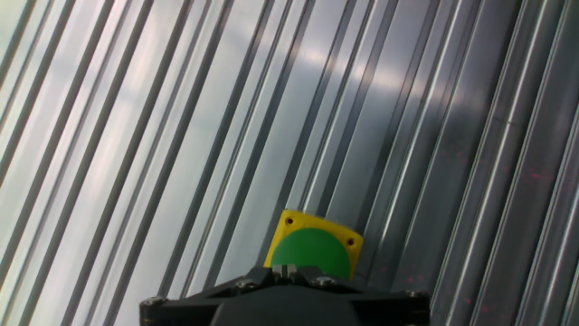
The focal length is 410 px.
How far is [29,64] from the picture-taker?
423 millimetres

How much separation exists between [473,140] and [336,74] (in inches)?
5.81

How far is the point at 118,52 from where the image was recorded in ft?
1.38

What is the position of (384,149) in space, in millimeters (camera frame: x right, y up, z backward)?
(90, 9, -400)

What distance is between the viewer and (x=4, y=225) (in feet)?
1.33

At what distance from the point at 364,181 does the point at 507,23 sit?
0.21 metres

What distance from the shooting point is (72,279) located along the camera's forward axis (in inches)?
15.66

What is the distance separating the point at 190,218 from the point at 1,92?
23.7cm

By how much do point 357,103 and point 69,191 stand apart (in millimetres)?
300

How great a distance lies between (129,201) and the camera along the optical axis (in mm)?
404

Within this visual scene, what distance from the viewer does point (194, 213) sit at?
0.40m

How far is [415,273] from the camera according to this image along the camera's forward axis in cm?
38.5

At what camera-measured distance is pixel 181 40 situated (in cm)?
42.1

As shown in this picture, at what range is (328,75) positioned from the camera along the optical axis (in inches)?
16.18

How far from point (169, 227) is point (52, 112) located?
169mm

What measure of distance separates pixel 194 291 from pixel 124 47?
255 millimetres

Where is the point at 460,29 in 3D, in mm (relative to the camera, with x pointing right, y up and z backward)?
(169, 130, -411)

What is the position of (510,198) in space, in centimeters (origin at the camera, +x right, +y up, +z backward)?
(20.7, -3.7, -39.0)
